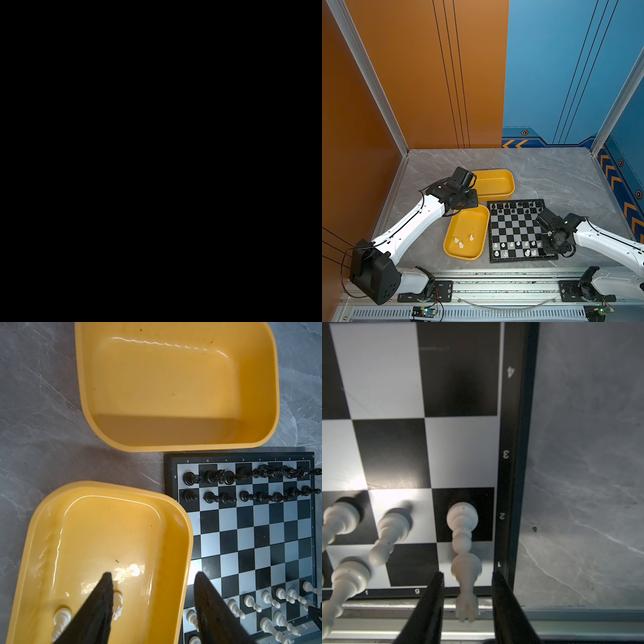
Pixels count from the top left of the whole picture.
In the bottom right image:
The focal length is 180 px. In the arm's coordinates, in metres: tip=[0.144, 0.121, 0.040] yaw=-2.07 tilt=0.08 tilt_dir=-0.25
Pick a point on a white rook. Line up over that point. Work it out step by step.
White rook: pixel (466, 598)
Going straight down, the gripper lands at: (465, 581)
Error right in the image ≈ 0.000 m
Error up in the image ≈ 0.001 m
Image right, in the arm's axes = (cos(yaw), sin(yaw)) = (cos(-2.07), sin(-2.07)) = (-0.479, -0.878)
Image up, in the arm's axes = (-sin(yaw), cos(yaw)) = (0.878, -0.479)
Move = error right × image right + error up × image up = 0.000 × (-0.479, -0.878) + 0.001 × (0.878, -0.479) = (0.001, 0.000) m
Target = tip + move = (0.144, 0.121) + (0.001, 0.000) = (0.145, 0.121) m
Length of the move = √(0.001² + 0.000²) = 0.001 m
Already lined up (within 0.02 m)? 0.001 < 0.02, so yes
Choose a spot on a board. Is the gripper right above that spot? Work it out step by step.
Board: pixel (515, 462)
Going straight down, the gripper lands at: (465, 581)
Error right in the image ≈ 0.024 m
Error up in the image ≈ 0.056 m
Image right, in the arm's axes = (cos(yaw), sin(yaw)) = (cos(-2.07), sin(-2.07)) = (-0.479, -0.878)
Image up, in the arm's axes = (-sin(yaw), cos(yaw)) = (0.878, -0.479)
Move = error right × image right + error up × image up = 0.024 × (-0.479, -0.878) + 0.056 × (0.878, -0.479) = (0.038, -0.048) m
Target = tip + move = (0.144, 0.121) + (0.038, -0.048) = (0.182, 0.073) m
Length of the move = √(0.038² + (-0.048)²) = 0.061 m
Lined up (within 0.02 m)? 0.061 ≥ 0.02, so no
